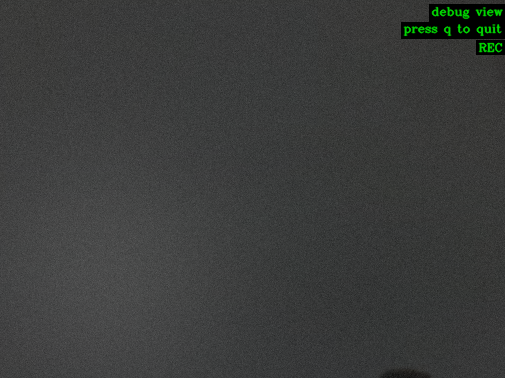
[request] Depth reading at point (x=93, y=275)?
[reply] 53.0 cm
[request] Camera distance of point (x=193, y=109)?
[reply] 58.1 cm
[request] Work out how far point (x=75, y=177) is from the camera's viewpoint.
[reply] 56.5 cm
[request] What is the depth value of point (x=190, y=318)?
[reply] 50.8 cm
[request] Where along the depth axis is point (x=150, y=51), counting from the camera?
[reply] 60.8 cm
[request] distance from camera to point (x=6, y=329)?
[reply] 52.0 cm
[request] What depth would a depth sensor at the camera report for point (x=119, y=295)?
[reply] 52.1 cm
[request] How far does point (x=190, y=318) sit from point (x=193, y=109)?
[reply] 14.4 cm
